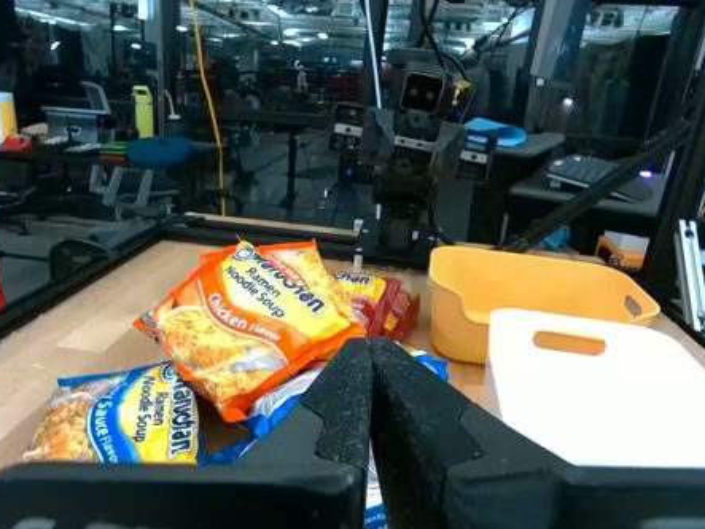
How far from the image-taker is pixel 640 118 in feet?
11.286

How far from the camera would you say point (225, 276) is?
381mm

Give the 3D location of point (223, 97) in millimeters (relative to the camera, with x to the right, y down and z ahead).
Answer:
(-868, -1113, 3394)

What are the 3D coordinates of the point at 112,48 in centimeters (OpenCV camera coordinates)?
(-149.9, -134.3, 309.4)

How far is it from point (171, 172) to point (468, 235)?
131.3 centimetres

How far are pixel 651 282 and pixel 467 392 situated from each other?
433mm

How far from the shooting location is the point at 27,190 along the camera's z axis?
3.388 m

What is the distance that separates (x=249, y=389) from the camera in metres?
0.348

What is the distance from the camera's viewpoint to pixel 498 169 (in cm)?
122.8

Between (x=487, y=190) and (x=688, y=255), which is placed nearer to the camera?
(x=688, y=255)

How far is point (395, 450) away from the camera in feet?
0.266

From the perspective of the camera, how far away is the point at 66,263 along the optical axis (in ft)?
2.112

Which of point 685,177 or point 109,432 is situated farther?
point 685,177

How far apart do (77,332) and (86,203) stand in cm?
338.7

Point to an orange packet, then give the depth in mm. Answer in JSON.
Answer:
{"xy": [257, 311], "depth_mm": 364}

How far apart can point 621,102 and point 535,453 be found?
12.636ft

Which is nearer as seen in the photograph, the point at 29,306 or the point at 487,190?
the point at 29,306

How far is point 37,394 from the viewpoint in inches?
15.82
